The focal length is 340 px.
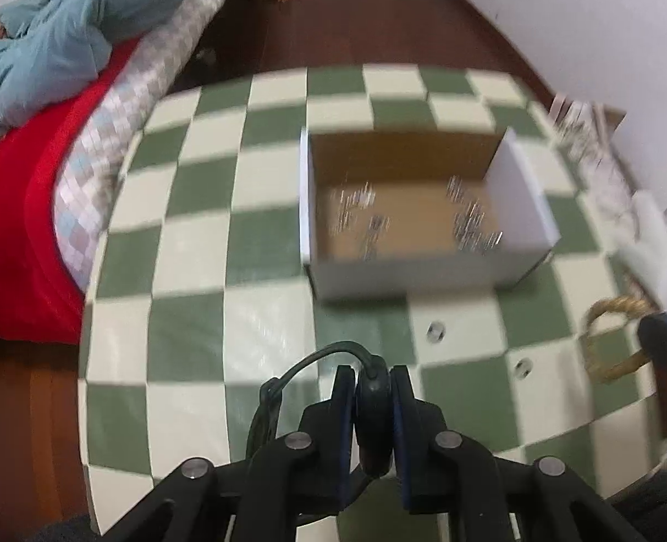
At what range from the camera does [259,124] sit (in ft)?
1.21

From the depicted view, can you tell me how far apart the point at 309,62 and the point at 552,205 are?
47.79 inches

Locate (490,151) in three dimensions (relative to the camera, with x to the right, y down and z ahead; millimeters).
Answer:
(145, -115, 280)

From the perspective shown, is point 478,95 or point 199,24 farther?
point 199,24

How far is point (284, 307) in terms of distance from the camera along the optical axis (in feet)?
0.89

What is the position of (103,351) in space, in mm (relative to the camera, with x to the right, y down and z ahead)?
(-222, 72, 260)

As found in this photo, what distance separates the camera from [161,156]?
0.36 metres

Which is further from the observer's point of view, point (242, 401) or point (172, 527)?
point (242, 401)

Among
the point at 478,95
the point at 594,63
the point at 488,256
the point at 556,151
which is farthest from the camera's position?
the point at 594,63

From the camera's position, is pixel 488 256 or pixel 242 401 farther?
pixel 242 401

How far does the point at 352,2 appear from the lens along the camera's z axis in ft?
4.91

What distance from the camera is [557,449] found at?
20.4cm

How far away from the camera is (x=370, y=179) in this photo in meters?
0.32

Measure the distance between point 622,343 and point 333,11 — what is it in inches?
76.05

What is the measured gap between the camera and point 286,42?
1274mm

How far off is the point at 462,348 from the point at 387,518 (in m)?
0.15

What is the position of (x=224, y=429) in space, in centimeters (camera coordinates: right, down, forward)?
(-8.7, 12.0, 23.2)

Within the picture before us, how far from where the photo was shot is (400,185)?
1.040 ft

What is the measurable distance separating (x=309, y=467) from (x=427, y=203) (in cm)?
27.9

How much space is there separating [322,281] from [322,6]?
1953 mm

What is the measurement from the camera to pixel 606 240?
0.28m

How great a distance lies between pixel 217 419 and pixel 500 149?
1.105 feet

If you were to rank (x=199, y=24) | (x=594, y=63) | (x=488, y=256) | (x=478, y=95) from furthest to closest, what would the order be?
(x=594, y=63)
(x=199, y=24)
(x=478, y=95)
(x=488, y=256)
